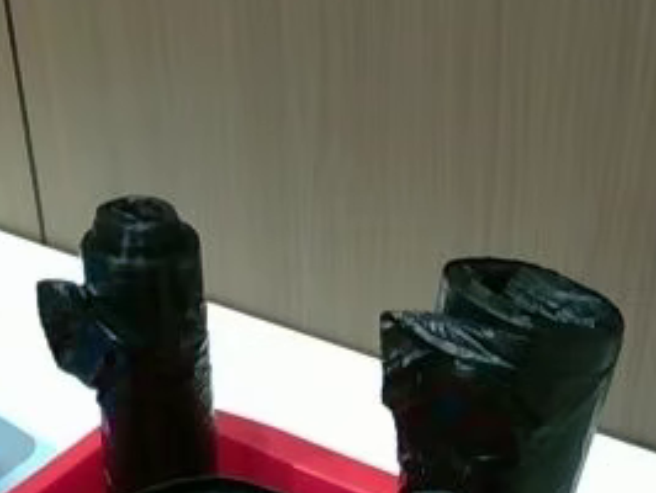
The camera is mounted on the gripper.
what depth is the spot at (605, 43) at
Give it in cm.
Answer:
40.7 cm
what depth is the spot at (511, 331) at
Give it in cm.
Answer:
23.9 cm
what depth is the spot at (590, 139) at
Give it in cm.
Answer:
42.6 cm
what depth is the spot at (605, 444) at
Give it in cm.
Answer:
47.3 cm
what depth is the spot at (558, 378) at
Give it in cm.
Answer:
23.7 cm
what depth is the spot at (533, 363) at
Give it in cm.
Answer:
23.7 cm
